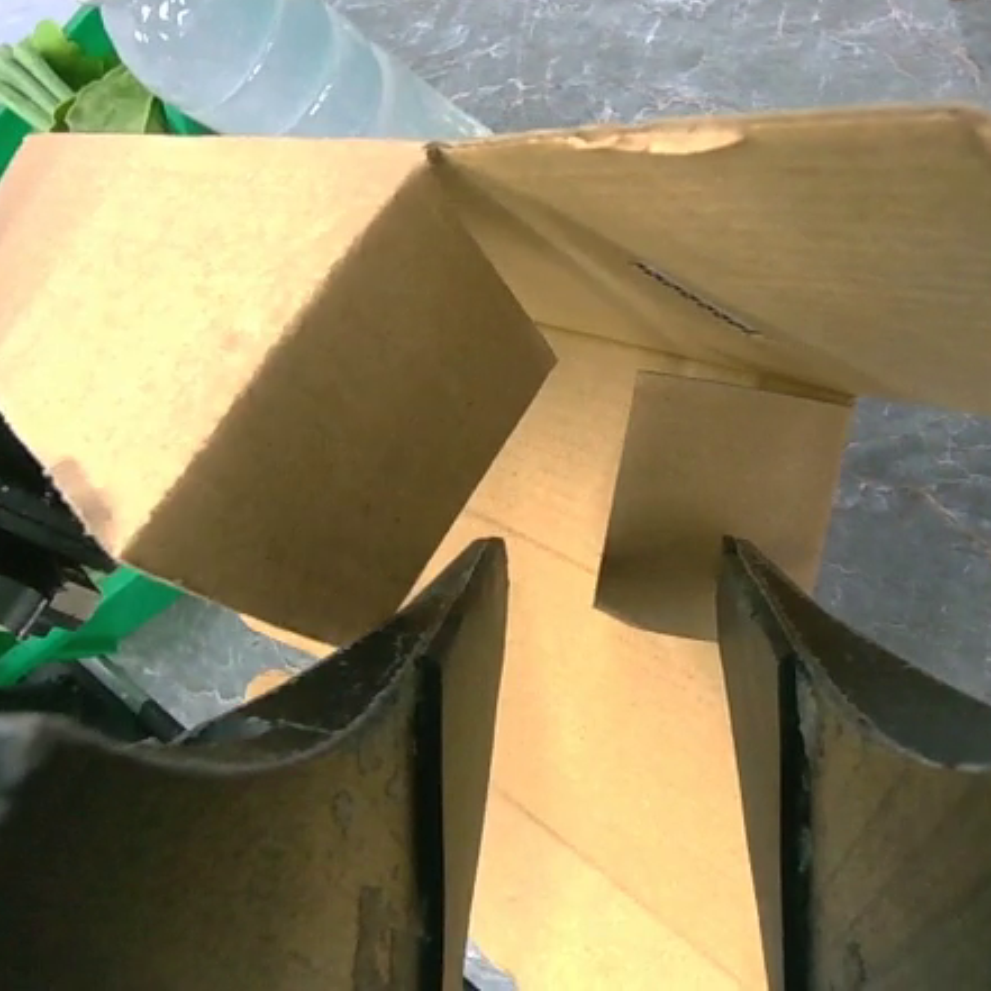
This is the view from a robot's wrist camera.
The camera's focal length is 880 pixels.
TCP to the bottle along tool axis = 21.5 centimeters
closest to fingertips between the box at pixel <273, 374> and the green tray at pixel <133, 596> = the box
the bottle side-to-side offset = left: 13.0 centimeters
